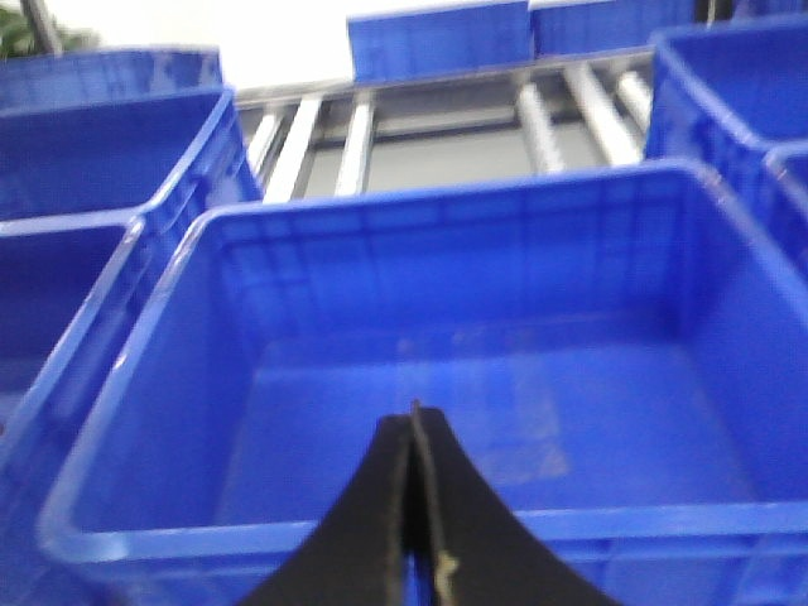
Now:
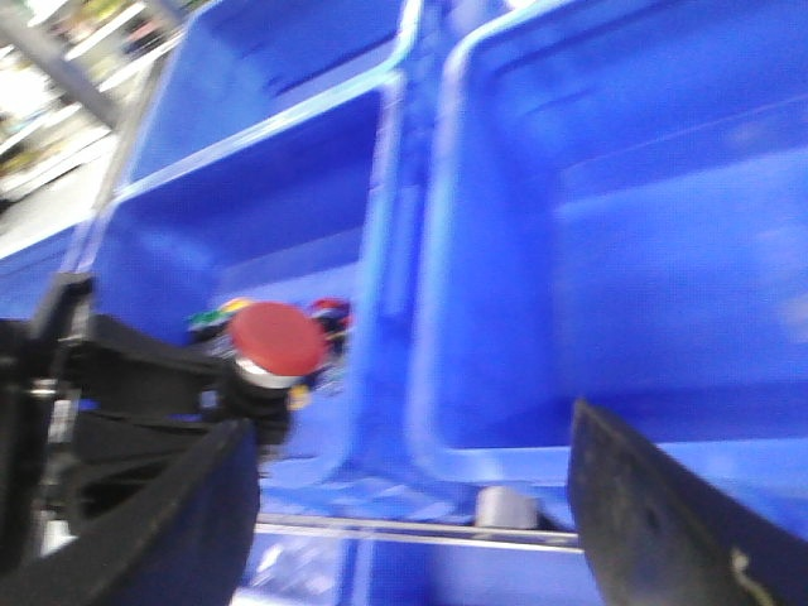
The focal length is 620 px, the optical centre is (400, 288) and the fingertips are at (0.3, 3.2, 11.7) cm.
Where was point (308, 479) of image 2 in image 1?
out of view
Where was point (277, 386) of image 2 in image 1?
out of view
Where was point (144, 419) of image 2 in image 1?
out of view
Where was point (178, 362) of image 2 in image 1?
out of view
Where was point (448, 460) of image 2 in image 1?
[76, 542]
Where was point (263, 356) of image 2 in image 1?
out of view
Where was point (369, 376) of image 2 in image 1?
[7, 473]
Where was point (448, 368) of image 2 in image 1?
[102, 465]
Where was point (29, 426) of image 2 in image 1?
out of view
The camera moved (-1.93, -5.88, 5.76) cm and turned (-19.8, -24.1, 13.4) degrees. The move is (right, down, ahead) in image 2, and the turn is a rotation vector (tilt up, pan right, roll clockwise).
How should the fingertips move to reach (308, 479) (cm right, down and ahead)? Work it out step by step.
In image 1: out of view, so can't triangulate
Depth by eye ≈ 35.0 cm
Right of the camera = (x - centre x) * depth / focal length = (308 - 400) * 35.0 / 620 = -5.2 cm
Down from the camera = (y - centre y) * depth / focal length = (479 - 288) * 35.0 / 620 = 10.8 cm
From the fingertips = (right, down, depth) - fingertips = (-5.2, 10.8, 35.0) - (0.3, 3.2, 11.7) = (-5.5, 7.6, 23.3) cm
Would closing now pinch that exact spot? no
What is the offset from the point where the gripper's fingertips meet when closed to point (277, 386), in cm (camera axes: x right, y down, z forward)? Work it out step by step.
In image 1: out of view, so can't triangulate
Depth by eye ≈ 23.7 cm
Right of the camera = (x - centre x) * depth / focal length = (277 - 400) * 23.7 / 620 = -4.7 cm
Down from the camera = (y - centre y) * depth / focal length = (386 - 288) * 23.7 / 620 = 3.7 cm
From the fingertips = (right, down, depth) - fingertips = (-4.7, 3.7, 23.7) - (0.3, 3.2, 11.7) = (-5.0, 0.5, 12.0) cm
Would closing now pinch that exact spot? no
